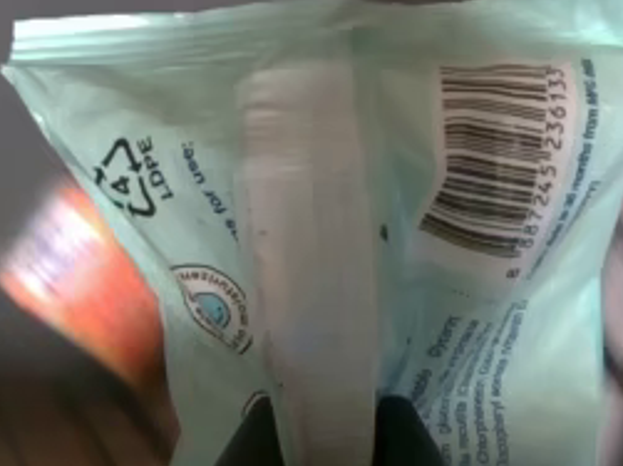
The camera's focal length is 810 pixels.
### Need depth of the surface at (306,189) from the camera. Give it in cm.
Approximately 8.7 cm.

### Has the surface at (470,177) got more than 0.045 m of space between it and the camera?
Yes.

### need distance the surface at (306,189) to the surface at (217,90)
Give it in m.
Estimated: 0.019 m.

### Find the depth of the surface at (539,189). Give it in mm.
Roughly 95 mm from the viewpoint.

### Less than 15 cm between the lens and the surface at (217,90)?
Yes.

